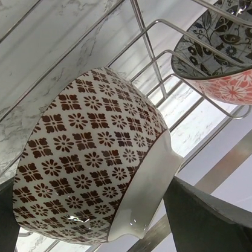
how far sideways is the red-and-white bowl at pixel (243, 74) from the tool tip
[a] left: 7 cm
[b] right: 7 cm
Answer:
[b]
Along the viewing direction, how far away is the red-and-white bowl at pixel (243, 74)?
[a] 7 cm
[b] 17 cm
[c] 11 cm
Answer:
[c]
